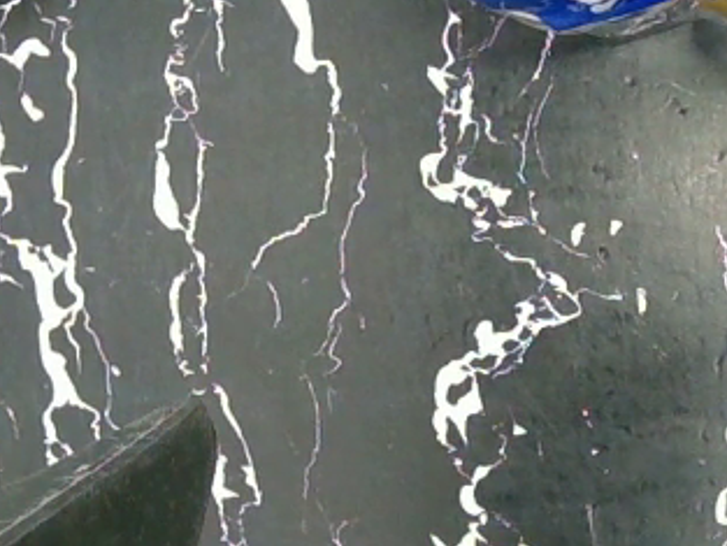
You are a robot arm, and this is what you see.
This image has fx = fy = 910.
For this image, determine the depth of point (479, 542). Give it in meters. 0.290 m
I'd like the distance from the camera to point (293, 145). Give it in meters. 0.315 m
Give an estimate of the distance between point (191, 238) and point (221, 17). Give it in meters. 0.076 m
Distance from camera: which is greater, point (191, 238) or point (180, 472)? point (191, 238)
